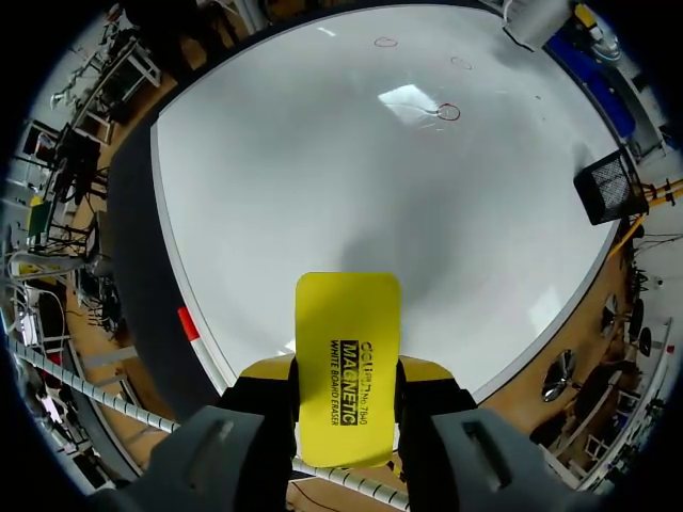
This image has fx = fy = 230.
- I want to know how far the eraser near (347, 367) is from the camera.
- The camera is 90 mm from the eraser near (347, 367).
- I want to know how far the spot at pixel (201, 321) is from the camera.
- The camera is 190 mm from the spot at pixel (201, 321).
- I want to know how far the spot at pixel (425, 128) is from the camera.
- The camera is 189 mm from the spot at pixel (425, 128).
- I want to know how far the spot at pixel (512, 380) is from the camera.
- The camera is 172 mm from the spot at pixel (512, 380).
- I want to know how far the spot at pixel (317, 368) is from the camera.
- The camera is 90 mm from the spot at pixel (317, 368).
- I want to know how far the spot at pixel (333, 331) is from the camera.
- The camera is 96 mm from the spot at pixel (333, 331).
